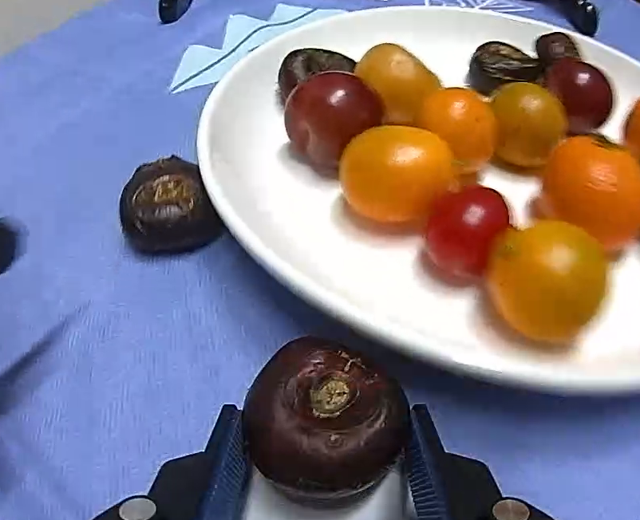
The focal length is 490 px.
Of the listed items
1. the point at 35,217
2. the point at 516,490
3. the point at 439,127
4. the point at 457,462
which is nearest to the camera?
the point at 457,462

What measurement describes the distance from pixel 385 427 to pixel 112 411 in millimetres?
87

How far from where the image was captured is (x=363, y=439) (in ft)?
0.347

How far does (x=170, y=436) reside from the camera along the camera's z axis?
134 mm

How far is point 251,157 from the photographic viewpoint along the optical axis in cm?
19.3

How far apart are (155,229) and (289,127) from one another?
6.7 centimetres

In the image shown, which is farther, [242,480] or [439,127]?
[439,127]

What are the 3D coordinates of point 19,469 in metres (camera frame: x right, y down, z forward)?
(-0.096, 0.064, 0.124)

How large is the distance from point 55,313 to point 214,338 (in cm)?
6.7

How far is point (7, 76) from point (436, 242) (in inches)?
14.97

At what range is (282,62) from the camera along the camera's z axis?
222 millimetres

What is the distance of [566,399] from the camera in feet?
0.443

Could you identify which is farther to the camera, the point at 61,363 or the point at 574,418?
the point at 61,363

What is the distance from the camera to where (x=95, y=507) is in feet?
0.385

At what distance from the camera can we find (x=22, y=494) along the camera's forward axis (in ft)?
0.388

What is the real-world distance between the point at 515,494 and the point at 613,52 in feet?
0.828

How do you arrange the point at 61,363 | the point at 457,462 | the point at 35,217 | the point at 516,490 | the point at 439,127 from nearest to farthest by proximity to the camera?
the point at 457,462, the point at 516,490, the point at 61,363, the point at 439,127, the point at 35,217

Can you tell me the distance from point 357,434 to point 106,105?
259 mm

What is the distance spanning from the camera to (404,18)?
0.265 metres

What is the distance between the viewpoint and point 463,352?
10.9cm

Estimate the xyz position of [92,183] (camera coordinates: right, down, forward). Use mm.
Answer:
(-111, -39, 220)

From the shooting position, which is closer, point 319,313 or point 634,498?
point 634,498

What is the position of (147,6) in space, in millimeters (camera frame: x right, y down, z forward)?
(-168, -250, 415)
